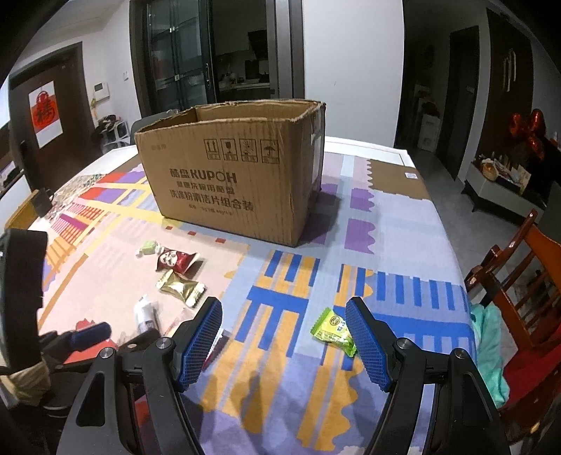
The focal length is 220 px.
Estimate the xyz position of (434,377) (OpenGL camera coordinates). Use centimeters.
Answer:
(6.4, -5.8, -6.1)

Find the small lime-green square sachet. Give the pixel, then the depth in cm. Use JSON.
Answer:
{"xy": [331, 329], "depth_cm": 17.5}

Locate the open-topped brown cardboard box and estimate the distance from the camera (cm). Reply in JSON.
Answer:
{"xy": [238, 175], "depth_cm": 20.9}

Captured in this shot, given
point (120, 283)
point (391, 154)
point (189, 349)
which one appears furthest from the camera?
point (391, 154)

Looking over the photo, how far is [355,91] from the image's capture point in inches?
39.69

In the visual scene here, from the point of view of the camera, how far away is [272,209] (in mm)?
226

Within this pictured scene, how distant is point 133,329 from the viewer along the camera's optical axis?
180 millimetres

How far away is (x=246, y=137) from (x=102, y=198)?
1.661ft

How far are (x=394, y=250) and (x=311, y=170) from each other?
0.145 metres

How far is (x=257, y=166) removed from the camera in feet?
0.637

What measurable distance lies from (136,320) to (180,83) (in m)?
1.947

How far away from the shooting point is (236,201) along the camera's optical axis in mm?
236

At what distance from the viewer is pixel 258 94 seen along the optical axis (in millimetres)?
2830

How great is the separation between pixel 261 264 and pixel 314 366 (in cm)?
12.8

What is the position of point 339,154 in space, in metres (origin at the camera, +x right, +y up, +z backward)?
(0.136, 0.212, -0.487)

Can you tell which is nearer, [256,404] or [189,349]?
[189,349]

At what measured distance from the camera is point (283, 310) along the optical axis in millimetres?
203

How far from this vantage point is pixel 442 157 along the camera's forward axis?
233.7 cm

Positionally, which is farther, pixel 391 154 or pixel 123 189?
pixel 391 154
